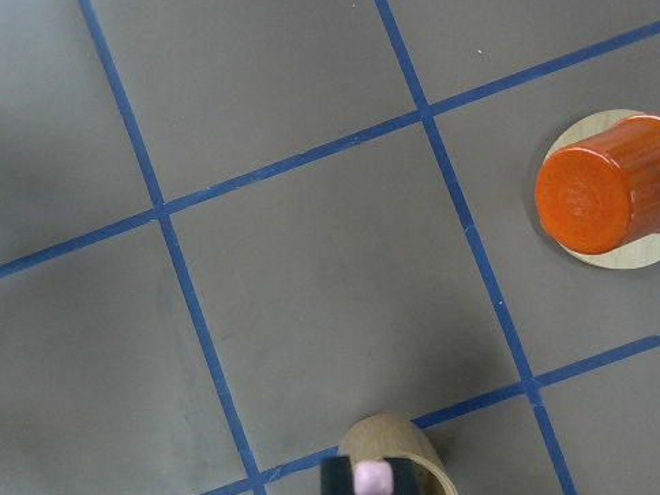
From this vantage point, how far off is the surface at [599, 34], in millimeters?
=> 535 millimeters
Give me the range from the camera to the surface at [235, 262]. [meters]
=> 0.531 meters
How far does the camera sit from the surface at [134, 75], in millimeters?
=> 548 millimeters
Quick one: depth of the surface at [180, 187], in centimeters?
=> 53.8 centimeters
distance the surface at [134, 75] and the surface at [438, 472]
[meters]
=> 0.404 meters
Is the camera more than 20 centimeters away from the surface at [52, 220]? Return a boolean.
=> true
